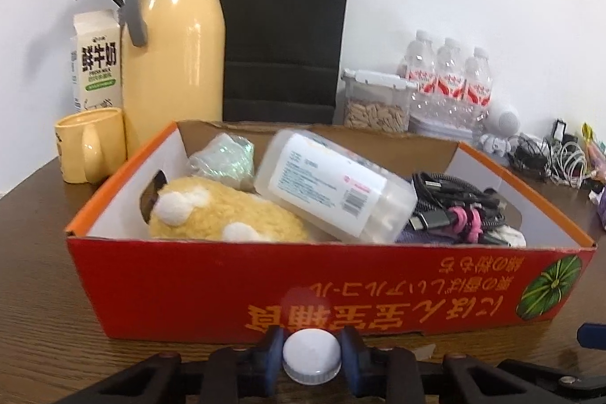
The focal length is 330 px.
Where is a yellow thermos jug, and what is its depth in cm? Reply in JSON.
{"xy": [173, 34], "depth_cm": 29.6}
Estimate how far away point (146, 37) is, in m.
0.279
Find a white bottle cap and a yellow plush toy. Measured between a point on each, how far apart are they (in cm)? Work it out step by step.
White bottle cap: at (311, 351), depth ≈ 13.1 cm
Yellow plush toy: at (193, 208), depth ≈ 17.2 cm
Offset in the image plane ≈ 9.1 cm
Depth offset = 17.2 − 13.1 = 4.1 cm
Total distance = √(offset in the image plane² + depth offset²) = √(9.1² + 4.1²) = 10.0 cm
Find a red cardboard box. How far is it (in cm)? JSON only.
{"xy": [148, 288], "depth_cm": 14.1}
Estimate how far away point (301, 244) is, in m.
0.137
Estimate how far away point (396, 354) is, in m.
0.100
